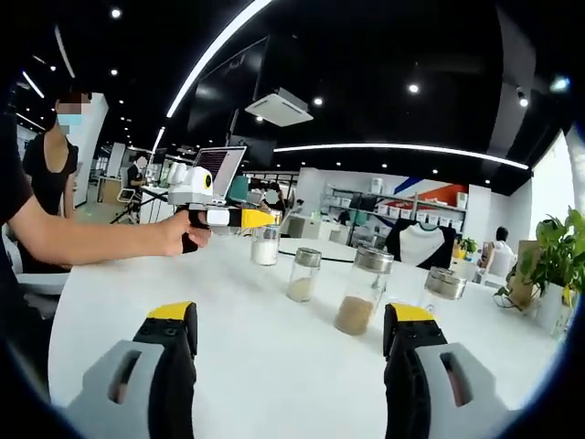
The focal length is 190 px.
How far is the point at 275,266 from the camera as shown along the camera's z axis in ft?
1.666

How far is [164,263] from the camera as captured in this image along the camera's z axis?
1.152 ft

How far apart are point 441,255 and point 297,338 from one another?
1.094 meters

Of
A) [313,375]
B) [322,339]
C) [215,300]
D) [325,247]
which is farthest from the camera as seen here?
[325,247]

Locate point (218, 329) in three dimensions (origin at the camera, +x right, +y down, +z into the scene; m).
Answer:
(-0.087, 0.134, 0.196)

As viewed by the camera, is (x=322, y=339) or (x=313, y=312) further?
(x=313, y=312)

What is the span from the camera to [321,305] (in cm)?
31.1

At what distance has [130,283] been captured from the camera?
0.730 feet

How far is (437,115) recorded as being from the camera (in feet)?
7.130

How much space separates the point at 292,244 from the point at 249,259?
368mm

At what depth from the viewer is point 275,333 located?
0.213 m

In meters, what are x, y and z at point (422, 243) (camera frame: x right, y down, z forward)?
(0.760, 0.139, 0.921)

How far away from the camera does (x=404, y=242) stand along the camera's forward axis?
98.6 cm

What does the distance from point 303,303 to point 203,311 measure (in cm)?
16.8

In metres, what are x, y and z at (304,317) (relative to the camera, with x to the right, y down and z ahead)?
(0.021, 0.147, 0.263)

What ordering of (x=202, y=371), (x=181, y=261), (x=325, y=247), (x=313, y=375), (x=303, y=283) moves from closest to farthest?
(x=202, y=371), (x=313, y=375), (x=303, y=283), (x=181, y=261), (x=325, y=247)

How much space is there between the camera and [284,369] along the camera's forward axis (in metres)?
0.148

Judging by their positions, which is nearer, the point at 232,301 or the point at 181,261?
the point at 232,301

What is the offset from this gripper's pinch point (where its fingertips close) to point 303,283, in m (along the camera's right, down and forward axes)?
(0.012, 0.056, 0.195)

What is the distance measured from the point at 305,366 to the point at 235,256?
1.376ft

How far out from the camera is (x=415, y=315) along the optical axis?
0.081 m

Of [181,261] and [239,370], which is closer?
[239,370]

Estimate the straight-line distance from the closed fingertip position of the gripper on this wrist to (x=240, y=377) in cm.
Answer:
10.5

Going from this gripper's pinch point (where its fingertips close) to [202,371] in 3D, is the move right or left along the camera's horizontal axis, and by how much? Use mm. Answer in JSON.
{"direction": "left", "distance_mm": 91}

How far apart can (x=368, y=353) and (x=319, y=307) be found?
0.433 ft

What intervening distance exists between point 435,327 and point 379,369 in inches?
5.53
